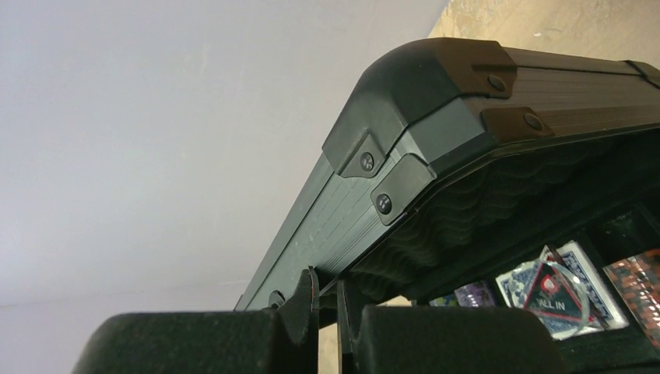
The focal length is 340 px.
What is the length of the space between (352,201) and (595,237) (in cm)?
24.6

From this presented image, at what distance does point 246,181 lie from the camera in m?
0.62

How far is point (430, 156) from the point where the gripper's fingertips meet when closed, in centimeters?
7.6

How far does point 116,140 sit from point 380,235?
496mm

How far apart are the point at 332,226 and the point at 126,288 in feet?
2.89

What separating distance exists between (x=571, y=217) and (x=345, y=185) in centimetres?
22.8

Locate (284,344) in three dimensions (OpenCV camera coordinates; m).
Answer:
(-0.007, 0.020, 0.044)

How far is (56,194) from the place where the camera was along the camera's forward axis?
523mm

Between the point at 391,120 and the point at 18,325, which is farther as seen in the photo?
the point at 18,325

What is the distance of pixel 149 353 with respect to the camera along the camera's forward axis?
0.101 feet

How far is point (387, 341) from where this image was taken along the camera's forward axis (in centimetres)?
4.2

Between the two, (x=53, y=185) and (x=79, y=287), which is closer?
(x=53, y=185)

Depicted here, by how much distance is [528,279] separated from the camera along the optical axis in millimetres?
305

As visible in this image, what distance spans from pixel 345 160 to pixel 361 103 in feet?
0.07

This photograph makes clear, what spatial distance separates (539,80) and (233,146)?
1.596ft

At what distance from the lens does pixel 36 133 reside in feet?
1.42

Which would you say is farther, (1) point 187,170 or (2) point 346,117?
(1) point 187,170

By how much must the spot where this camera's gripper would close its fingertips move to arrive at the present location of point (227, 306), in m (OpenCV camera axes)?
(-0.285, 0.270, 0.747)

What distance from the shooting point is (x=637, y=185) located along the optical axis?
0.22 meters

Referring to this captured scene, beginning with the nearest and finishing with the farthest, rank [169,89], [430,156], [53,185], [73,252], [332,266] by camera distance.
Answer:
[430,156], [332,266], [169,89], [53,185], [73,252]

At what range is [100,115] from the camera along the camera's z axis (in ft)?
1.44

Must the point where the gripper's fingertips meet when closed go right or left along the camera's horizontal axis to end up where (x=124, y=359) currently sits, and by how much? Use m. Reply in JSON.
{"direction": "left", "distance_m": 0.017}

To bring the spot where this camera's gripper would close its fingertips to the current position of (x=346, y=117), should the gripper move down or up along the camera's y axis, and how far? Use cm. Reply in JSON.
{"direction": "up", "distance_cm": 6.1}

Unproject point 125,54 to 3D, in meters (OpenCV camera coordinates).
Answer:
(-0.243, -0.158, 0.387)

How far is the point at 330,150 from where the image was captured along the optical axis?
0.12 meters

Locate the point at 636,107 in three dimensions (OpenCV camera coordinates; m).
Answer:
(0.134, -0.037, 0.149)

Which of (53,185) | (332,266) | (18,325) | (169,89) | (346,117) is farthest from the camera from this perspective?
(18,325)
